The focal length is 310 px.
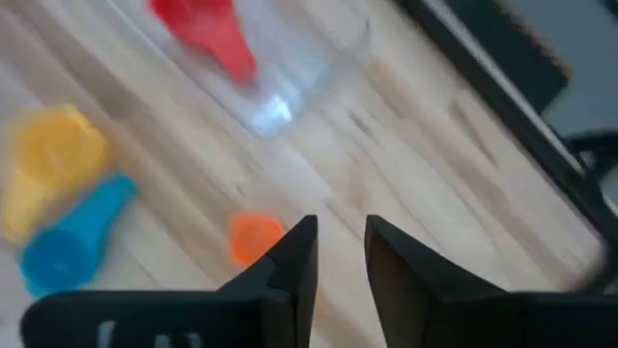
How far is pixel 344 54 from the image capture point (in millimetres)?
396

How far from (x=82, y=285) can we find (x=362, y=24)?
0.44 metres

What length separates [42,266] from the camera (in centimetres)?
31.4

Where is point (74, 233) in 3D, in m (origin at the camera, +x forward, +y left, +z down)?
(0.314, 0.242, 0.058)

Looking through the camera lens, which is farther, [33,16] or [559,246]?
[559,246]

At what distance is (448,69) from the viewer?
410mm

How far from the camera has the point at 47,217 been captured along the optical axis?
31.8 centimetres

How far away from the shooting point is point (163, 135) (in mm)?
364

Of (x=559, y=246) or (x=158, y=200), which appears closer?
(x=158, y=200)

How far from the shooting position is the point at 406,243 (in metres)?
0.08

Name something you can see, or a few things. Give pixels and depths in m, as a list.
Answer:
- orange cup (253,237): 0.349 m

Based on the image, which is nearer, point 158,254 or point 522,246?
point 158,254

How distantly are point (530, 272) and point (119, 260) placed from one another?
505 mm

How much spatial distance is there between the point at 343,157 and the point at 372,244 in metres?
0.30

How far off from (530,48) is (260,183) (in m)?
0.40

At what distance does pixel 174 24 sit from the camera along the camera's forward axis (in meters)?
0.35

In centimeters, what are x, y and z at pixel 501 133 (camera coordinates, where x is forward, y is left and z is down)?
(41.2, -25.0, -5.6)

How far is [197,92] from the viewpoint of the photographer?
0.37 metres
